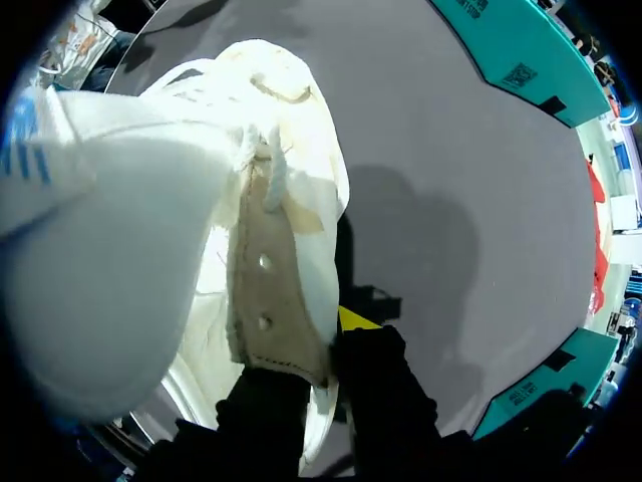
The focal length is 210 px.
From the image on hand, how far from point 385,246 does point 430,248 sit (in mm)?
38

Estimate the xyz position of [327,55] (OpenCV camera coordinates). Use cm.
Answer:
(0.2, -17.0, 15.5)

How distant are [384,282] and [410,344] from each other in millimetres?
62

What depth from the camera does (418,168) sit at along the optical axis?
0.496 feet

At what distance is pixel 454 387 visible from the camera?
0.145 meters

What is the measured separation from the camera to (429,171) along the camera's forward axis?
151 millimetres

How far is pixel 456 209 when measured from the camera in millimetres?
150

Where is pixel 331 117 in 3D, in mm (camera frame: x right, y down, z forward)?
(5, -89, 151)

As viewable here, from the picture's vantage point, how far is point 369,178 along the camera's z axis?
0.497ft

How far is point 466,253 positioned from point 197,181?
23.2 cm

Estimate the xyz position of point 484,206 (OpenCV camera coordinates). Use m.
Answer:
(0.140, -0.021, 0.150)

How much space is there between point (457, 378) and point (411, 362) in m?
0.070

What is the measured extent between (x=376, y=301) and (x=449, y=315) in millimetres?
70

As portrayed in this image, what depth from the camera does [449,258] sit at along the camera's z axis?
14.9cm

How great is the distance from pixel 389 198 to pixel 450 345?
0.472 ft

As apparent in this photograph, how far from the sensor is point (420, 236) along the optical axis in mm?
150

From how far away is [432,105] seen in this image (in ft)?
0.501

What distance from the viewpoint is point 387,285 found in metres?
0.149
